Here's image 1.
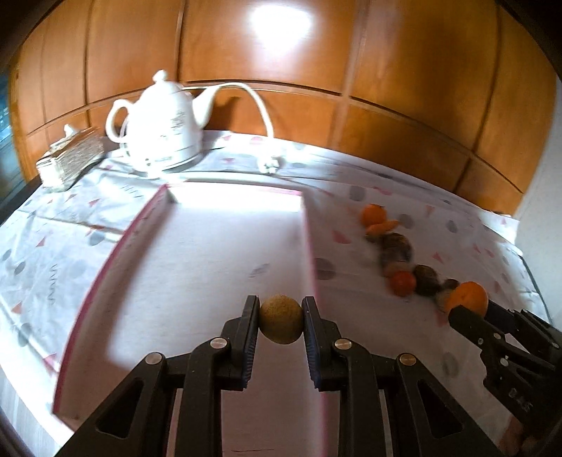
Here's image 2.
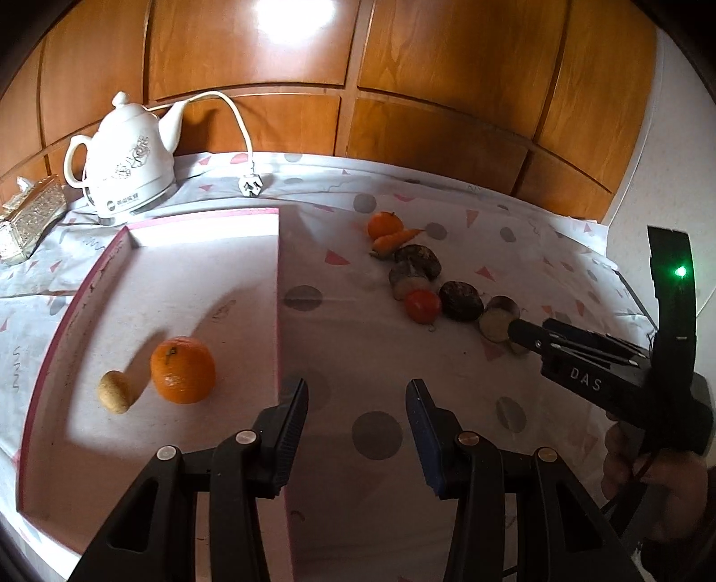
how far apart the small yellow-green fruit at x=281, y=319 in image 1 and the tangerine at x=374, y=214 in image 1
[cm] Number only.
23.4
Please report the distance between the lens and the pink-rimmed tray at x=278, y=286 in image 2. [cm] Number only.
21.4
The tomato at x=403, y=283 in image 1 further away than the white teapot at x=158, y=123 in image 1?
no
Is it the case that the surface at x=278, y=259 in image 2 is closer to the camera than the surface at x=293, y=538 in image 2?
no
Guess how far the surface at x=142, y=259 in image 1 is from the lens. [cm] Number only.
19.2
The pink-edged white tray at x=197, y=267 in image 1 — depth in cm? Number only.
19.5
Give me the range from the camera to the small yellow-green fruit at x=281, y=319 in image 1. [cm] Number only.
9.9
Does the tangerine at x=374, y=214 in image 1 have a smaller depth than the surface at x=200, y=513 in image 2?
no
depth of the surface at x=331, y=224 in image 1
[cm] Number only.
27.6
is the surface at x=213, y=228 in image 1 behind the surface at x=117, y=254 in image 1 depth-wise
yes
